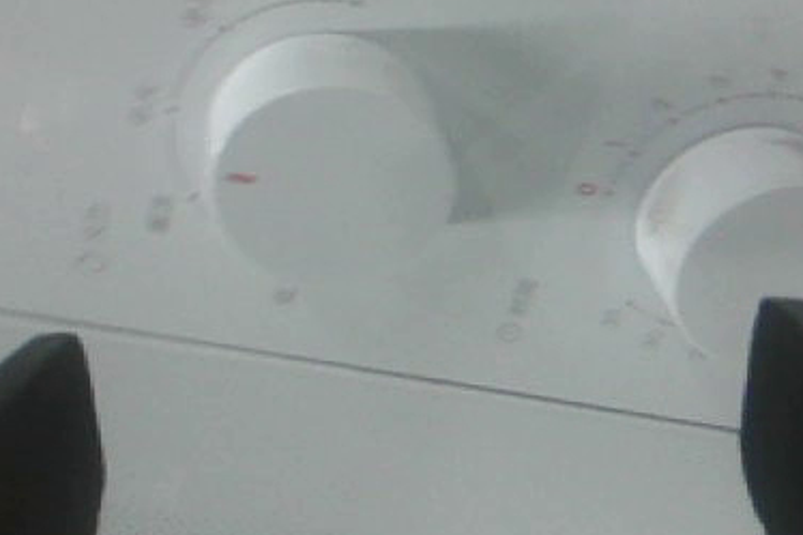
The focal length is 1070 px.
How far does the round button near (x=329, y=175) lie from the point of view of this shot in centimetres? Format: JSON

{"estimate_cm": 15.7}

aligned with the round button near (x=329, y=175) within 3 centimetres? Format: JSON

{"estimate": true}

